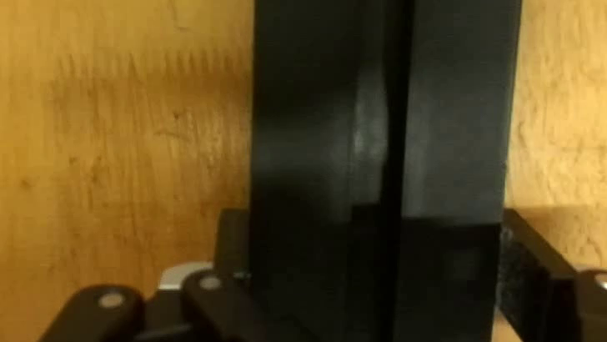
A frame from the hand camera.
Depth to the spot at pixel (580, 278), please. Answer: 12.8 cm
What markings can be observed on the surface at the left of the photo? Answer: It has a wood-like grain with a row of short, dark, jagged streaks.
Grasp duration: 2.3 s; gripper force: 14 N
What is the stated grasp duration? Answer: 2.3 s
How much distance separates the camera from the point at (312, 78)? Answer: 14.1 cm
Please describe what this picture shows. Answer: A close-up view shows a long, dark, glossy object over a yellowish-brown wooden surface, with parts of a black gripper visible along the bottom edge.
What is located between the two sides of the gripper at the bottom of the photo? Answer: A long black object.
